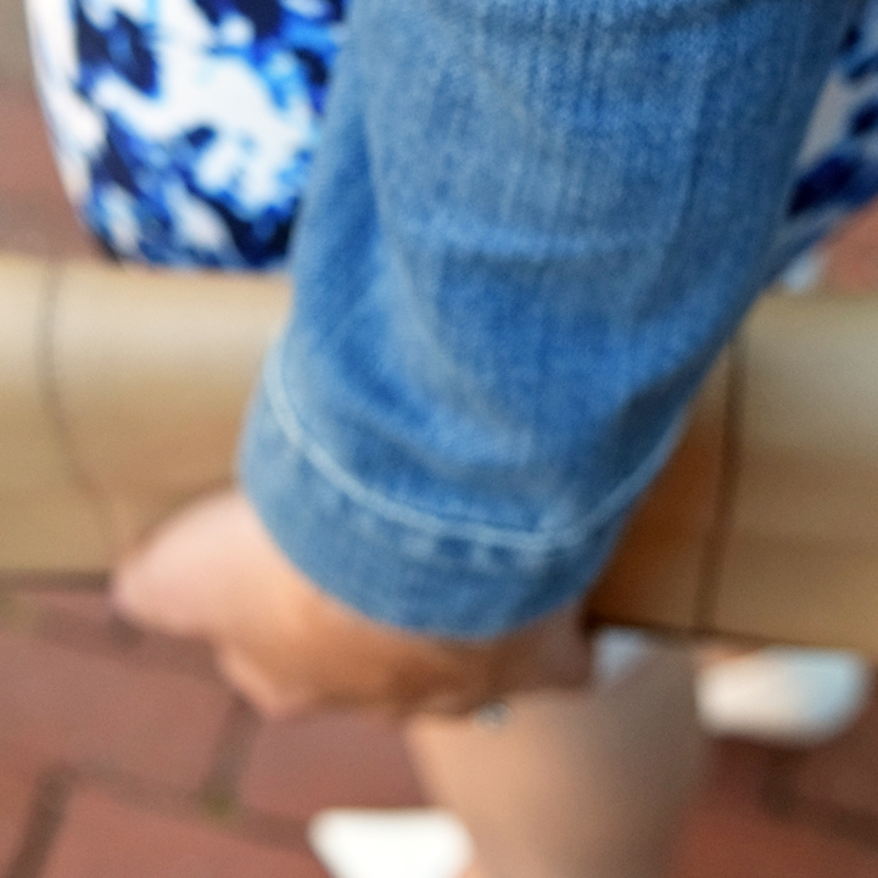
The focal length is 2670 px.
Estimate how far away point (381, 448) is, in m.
0.839
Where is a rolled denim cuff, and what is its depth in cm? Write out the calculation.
Pixel: (412, 537)
Edge pixels: (242, 486), (591, 585)
Size in the image = √((591 − 242)² + (585 − 486)²) = 363 px
Actual size ≈ 11.7 cm
Distance = focal length × actual size ÷ size in the image = 2670 × 11.7 ÷ 363 = 86.1 cm
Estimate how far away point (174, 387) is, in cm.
97.0
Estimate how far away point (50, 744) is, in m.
1.584
